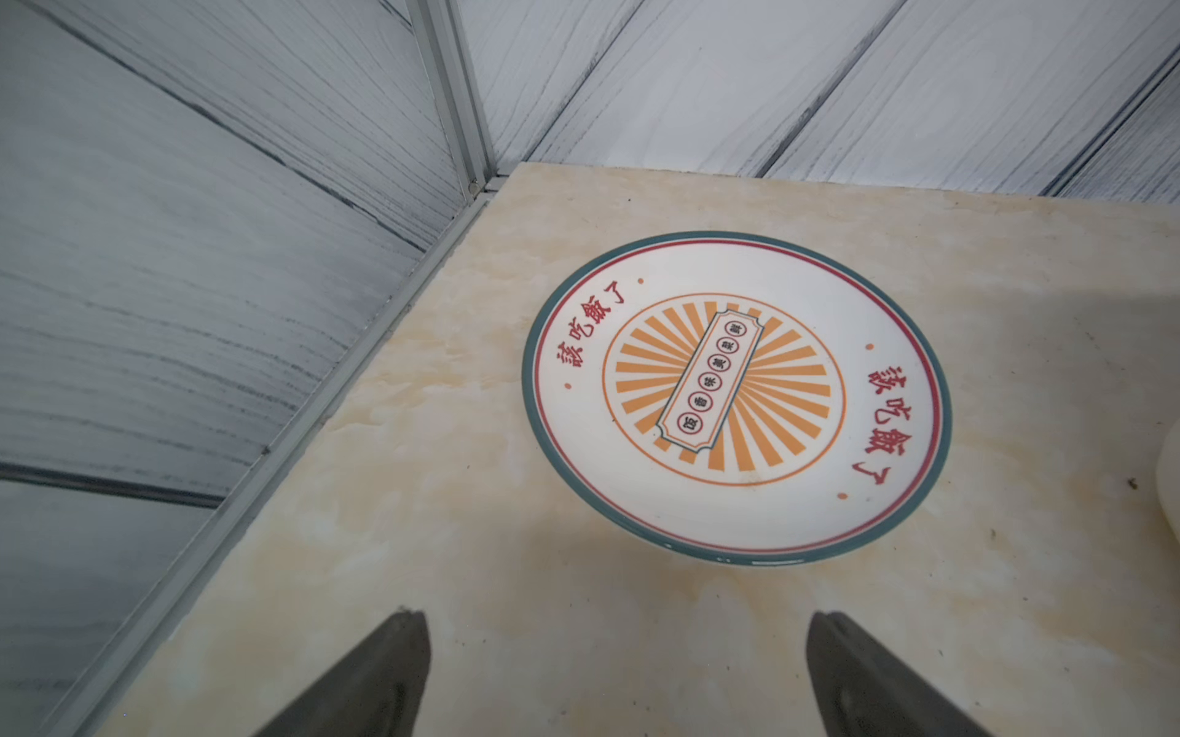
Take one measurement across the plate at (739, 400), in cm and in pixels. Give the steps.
True size: about 18.4 cm
Edge pixels: (526, 345), (945, 450)
Apparent size = sqrt((945 - 526)^2 + (450 - 345)^2) = 432 px
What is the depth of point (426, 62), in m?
0.325
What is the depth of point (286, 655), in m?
0.141
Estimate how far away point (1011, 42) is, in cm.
27.5
